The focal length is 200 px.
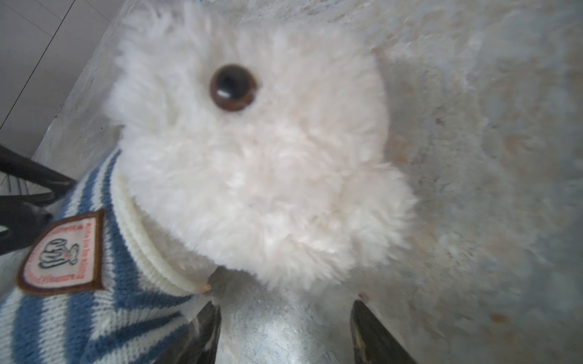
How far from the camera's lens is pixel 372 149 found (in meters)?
0.07

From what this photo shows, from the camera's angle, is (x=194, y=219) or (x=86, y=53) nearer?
(x=194, y=219)

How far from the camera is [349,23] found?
16.4 cm

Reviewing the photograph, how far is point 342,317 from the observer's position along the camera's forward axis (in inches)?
4.60

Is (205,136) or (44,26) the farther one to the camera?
(44,26)

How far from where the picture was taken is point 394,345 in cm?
6.4

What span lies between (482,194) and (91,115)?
1.637 feet

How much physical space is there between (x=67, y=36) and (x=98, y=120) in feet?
0.90

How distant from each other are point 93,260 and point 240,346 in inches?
3.95

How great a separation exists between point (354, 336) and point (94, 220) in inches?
4.97

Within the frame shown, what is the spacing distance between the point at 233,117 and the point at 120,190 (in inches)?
2.66

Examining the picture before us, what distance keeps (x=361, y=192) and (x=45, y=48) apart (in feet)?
2.23

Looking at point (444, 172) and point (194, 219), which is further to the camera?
point (444, 172)

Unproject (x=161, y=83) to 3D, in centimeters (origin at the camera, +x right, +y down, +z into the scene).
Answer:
(-4.5, -4.0, 7.7)

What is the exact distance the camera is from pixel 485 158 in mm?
107

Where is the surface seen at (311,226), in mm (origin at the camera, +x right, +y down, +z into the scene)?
(11, 10, 71)

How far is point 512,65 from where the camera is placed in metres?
0.11

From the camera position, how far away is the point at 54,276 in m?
0.09

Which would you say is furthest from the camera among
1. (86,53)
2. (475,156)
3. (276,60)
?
(86,53)

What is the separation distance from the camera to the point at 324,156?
69mm

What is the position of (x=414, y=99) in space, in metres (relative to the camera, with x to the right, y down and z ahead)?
(0.084, -0.057, 0.129)

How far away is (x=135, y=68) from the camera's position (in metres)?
0.08

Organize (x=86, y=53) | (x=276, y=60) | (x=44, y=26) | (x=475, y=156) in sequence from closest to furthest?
(x=276, y=60) → (x=475, y=156) → (x=44, y=26) → (x=86, y=53)
